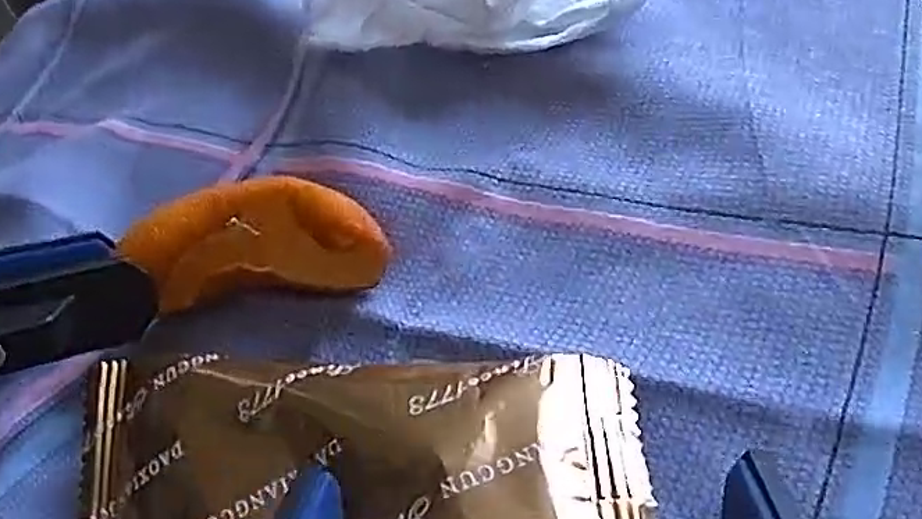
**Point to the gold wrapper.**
[435, 502]

